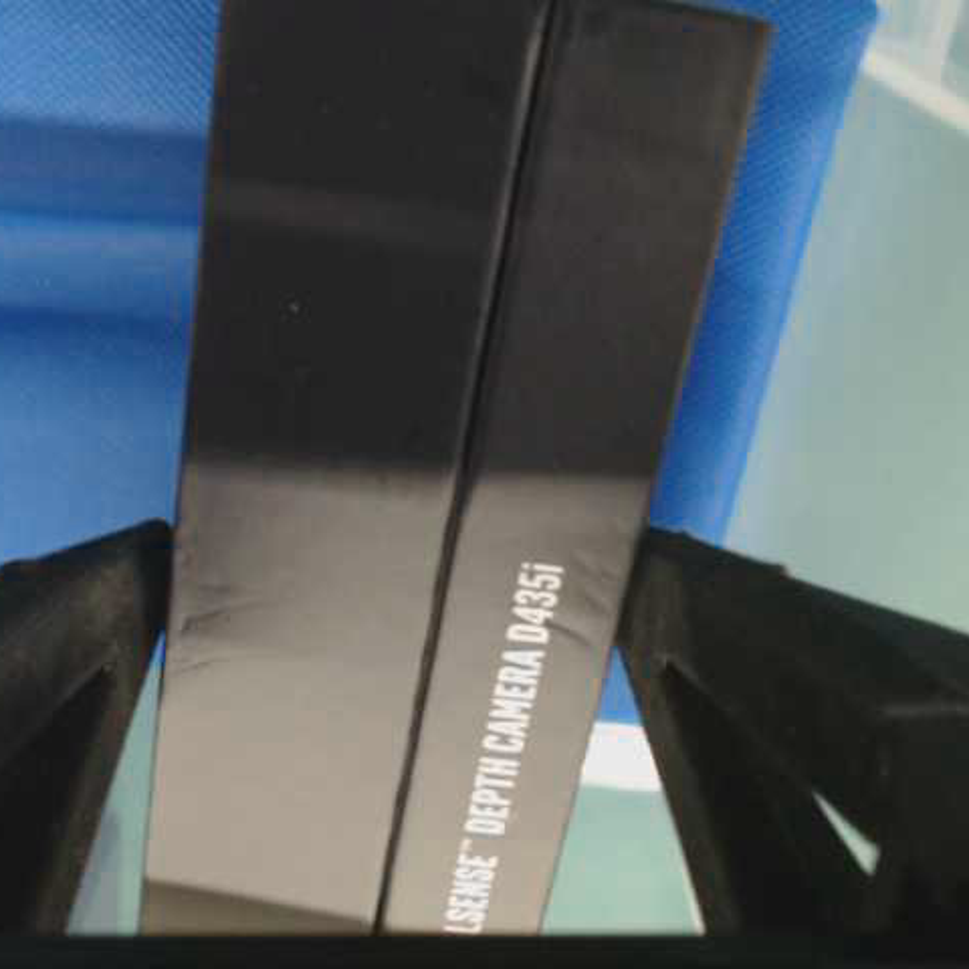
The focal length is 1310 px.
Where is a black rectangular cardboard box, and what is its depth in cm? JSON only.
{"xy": [647, 89], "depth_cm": 12.2}
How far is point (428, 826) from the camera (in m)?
0.156
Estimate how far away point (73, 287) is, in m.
0.233
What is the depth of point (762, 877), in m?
0.119
